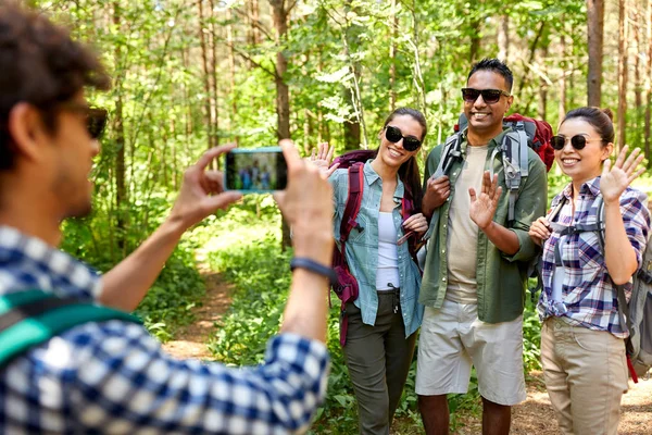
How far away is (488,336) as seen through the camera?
11.8ft

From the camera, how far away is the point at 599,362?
310 cm

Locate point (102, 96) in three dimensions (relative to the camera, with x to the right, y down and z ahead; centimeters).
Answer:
(-339, -184, 887)

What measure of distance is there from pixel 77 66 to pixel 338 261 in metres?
2.80

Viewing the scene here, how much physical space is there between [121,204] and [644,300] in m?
8.61

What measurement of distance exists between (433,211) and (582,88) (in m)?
22.9

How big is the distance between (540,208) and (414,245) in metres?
0.81

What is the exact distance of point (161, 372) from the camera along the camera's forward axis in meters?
0.95

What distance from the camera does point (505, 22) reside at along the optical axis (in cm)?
1229

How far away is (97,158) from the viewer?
928 centimetres

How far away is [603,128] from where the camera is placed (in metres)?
3.24

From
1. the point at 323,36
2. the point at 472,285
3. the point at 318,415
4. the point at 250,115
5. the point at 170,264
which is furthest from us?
the point at 250,115

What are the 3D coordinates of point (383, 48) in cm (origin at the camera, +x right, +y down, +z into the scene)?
(74, -220, 761)

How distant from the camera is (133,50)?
926 centimetres

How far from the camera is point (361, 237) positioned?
369 centimetres

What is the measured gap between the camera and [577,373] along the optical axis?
10.4 feet

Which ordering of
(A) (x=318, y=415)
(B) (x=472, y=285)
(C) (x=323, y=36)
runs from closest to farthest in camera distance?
(B) (x=472, y=285)
(A) (x=318, y=415)
(C) (x=323, y=36)

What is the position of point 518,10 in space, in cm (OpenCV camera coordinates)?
(310, -333, 938)

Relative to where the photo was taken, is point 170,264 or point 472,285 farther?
point 170,264

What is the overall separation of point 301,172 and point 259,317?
6.42 m

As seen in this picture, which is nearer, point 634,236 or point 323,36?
point 634,236

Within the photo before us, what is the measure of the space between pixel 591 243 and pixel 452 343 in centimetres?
112

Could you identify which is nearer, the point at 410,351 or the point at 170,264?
the point at 410,351
